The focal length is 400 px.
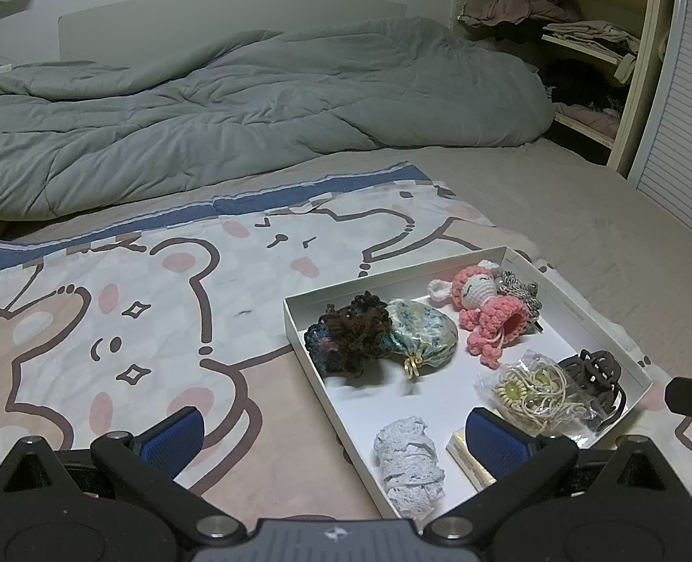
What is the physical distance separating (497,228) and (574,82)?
103.5cm

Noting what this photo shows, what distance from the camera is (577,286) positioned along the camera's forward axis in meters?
0.564

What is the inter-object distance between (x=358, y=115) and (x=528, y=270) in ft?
1.812

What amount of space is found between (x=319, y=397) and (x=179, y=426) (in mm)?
235

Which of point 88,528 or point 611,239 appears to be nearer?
point 88,528

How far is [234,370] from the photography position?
375 millimetres

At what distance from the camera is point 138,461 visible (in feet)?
0.246

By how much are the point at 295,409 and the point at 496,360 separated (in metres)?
0.215

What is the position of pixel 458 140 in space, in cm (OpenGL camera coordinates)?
(29.2, 36.8, -96.2)

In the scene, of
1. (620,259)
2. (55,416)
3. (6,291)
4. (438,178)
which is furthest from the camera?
(438,178)

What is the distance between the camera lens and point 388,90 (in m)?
0.935

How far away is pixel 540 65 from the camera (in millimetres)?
1266

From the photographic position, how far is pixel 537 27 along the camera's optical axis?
105.4 cm

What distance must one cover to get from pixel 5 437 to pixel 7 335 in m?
0.159

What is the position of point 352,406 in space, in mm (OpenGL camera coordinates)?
(6, -115, -353)

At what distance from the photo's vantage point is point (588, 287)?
1.843ft

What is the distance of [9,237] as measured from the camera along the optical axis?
566 mm

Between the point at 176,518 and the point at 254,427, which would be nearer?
the point at 176,518

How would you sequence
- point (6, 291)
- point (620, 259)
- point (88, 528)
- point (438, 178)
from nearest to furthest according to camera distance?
point (88, 528) < point (6, 291) < point (620, 259) < point (438, 178)

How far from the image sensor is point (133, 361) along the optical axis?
36.6 cm

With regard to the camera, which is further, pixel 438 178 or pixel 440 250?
pixel 438 178

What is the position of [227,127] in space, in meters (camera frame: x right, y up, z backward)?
(-0.235, 0.314, -0.735)

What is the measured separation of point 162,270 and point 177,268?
0.067ft
